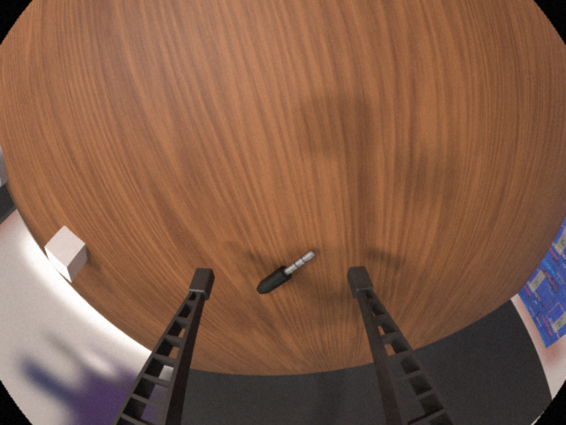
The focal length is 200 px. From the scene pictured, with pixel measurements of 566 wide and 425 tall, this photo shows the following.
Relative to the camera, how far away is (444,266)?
169 millimetres

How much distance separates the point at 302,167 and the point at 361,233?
67 millimetres

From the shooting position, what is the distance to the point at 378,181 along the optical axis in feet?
0.390

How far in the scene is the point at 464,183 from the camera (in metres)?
0.116

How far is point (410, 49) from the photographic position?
71mm

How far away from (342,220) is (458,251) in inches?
5.95

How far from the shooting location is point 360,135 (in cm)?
10.3

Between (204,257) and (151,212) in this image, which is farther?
(204,257)

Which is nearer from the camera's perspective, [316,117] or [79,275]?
[316,117]

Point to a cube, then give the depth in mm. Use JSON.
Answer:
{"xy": [66, 253], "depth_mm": 133}

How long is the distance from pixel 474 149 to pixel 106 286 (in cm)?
44.4

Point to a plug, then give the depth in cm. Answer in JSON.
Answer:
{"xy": [283, 274], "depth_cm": 15.2}

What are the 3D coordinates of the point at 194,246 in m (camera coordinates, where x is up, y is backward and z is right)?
(-0.027, -0.151, -0.071)

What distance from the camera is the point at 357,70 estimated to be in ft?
0.272

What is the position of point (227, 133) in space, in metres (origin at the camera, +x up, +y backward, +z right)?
(0.043, -0.104, -0.030)

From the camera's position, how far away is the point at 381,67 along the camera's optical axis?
0.081 m

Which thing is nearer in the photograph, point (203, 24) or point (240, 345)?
point (203, 24)

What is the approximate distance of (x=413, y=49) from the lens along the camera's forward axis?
0.233ft

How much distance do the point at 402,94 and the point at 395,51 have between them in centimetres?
2.5
